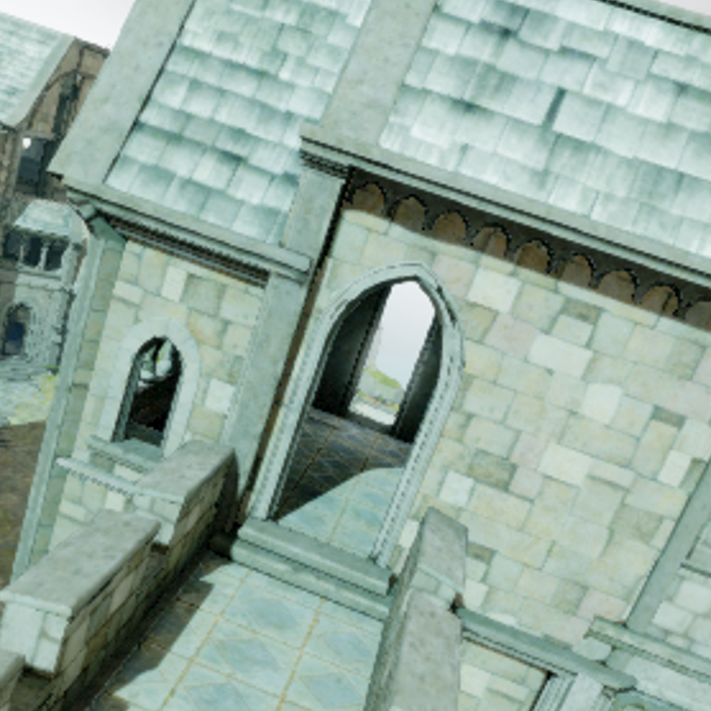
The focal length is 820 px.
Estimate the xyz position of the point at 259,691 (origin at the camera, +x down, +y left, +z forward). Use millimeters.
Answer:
(3825, 1110, 8956)

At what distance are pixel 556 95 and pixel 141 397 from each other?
8.83 meters

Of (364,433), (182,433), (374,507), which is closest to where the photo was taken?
(182,433)

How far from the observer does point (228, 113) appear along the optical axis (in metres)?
11.7

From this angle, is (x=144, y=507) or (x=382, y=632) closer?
(x=144, y=507)

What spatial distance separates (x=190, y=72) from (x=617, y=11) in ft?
18.7

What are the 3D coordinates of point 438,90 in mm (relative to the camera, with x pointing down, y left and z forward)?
(-3260, -987, 10594)

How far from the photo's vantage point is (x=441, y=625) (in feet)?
28.3

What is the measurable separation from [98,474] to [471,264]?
20.8 ft

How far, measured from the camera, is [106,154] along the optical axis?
1122 cm

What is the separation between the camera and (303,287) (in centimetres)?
1103

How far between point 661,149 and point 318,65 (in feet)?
15.6

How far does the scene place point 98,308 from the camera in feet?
38.7

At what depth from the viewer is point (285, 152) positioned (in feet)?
37.8

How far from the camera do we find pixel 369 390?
7171 cm

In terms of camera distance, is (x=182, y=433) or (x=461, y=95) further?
(x=182, y=433)

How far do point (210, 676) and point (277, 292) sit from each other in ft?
16.4

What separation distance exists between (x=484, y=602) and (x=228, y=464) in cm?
424

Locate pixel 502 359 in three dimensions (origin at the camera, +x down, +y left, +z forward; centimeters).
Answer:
(8, -194, 1120)

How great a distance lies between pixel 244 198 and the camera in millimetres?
11231

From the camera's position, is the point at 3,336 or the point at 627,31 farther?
the point at 3,336

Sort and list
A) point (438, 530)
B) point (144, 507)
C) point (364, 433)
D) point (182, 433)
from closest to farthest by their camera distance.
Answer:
point (144, 507), point (438, 530), point (182, 433), point (364, 433)

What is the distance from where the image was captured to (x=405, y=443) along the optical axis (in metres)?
18.4
